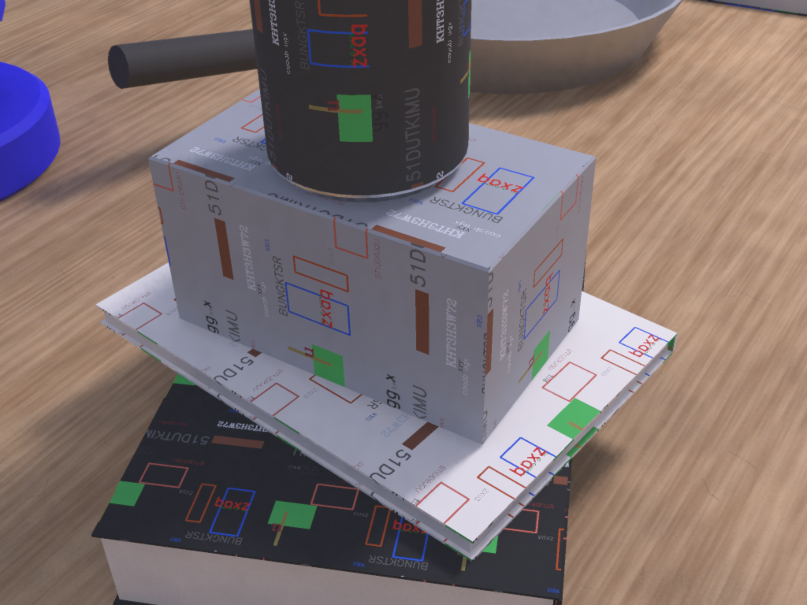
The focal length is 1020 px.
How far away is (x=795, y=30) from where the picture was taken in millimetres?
696

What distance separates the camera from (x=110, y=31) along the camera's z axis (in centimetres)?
71.9

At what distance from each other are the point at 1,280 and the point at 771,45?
50.2 centimetres

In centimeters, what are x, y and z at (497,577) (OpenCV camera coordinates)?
(2.8, 8.1, 30.0)

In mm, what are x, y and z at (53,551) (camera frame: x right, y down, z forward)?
(-122, 87, 355)

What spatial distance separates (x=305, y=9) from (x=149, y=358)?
0.679 feet

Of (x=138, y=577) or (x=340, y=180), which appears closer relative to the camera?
(x=340, y=180)

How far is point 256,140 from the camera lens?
34.9cm

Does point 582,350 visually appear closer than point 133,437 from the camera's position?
Yes

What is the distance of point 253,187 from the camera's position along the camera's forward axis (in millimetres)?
324

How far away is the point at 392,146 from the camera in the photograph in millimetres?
301

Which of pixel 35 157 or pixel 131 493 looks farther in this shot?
pixel 35 157

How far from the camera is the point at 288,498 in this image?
0.325m

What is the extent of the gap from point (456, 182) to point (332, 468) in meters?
0.101

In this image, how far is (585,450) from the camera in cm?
38.8

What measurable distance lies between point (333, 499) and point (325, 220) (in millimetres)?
89

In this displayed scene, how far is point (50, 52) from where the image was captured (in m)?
0.692

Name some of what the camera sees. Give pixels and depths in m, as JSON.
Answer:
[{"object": "box", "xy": [383, 273], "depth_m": 0.310}]
